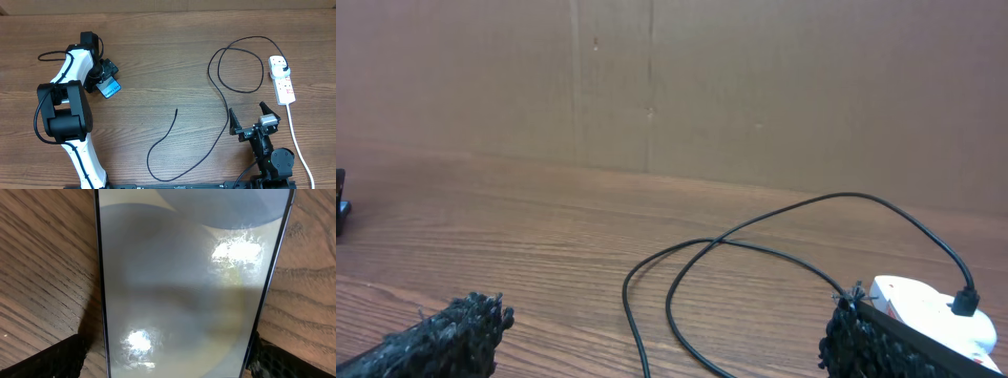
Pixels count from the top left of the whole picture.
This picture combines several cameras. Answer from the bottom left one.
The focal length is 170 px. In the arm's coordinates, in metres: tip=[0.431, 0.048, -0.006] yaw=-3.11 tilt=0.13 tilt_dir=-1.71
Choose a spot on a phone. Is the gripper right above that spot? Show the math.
Phone: at (189, 278)
Where the gripper would land: (166, 344)
Error right in the picture ≈ 0.010 m
Error up in the picture ≈ 0.039 m
Picture right, in the arm's axes = (cos(yaw), sin(yaw)) = (cos(-3.11), sin(-3.11)) = (-1.000, -0.032)
Picture up, in the arm's axes = (-sin(yaw), cos(yaw)) = (0.032, -1.000)
Move = error right × picture right + error up × picture up = 0.010 × (-1.000, -0.032) + 0.039 × (0.032, -1.000) = (-0.009, -0.039) m
Goal = tip + move = (0.431, 0.048) + (-0.009, -0.039) = (0.422, 0.009) m
Distance to move = √((-0.009)² + (-0.039)²) = 0.040 m
Lined up (within 0.02 m)? 0.040 ≥ 0.02, so no
